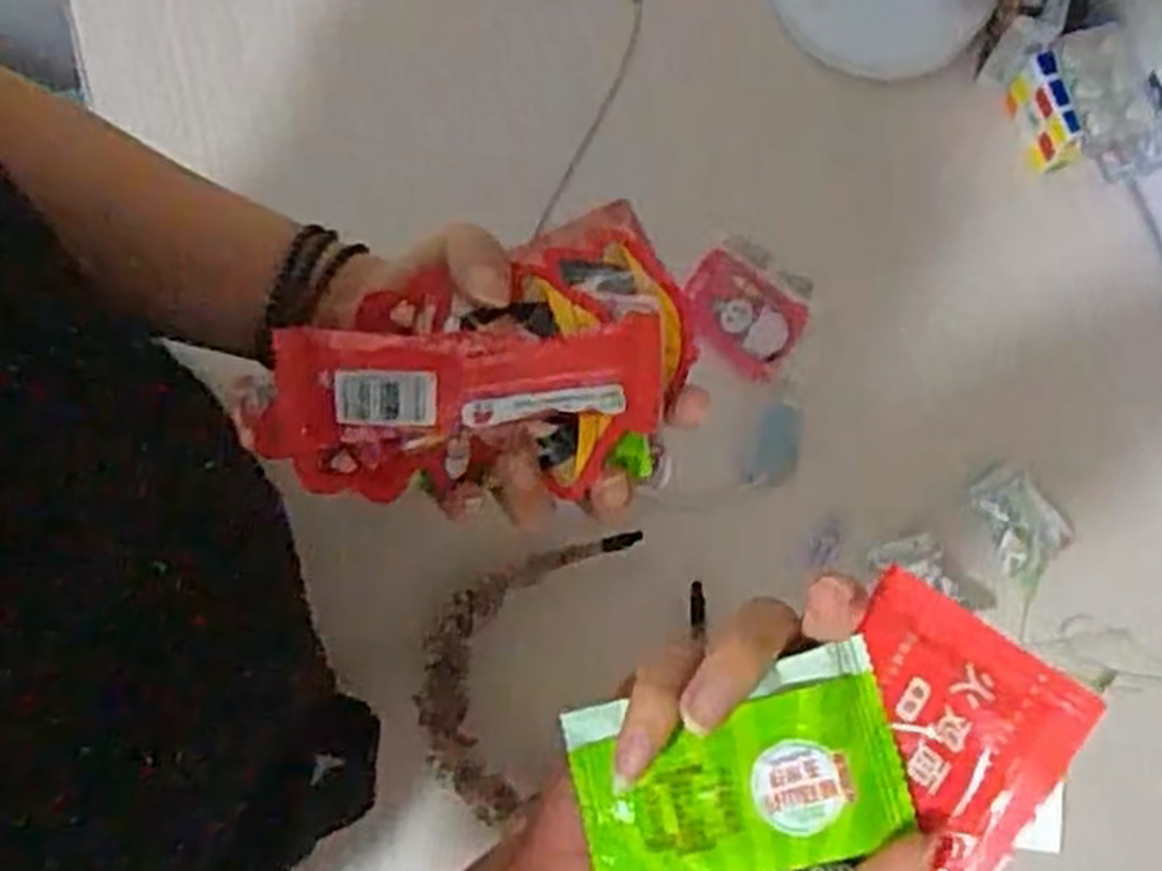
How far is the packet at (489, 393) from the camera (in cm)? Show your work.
Edge pixels: (270, 398), (663, 371)
Physical span: about 12.5 cm
Apparent span = sqrt((663 - 270)^2 + (398 - 371)^2) = 394 px
Focal length: about 1100 px
Depth = focal length * physical span / apparent span = 1100 * 12.5 / 394 = 34.9 cm
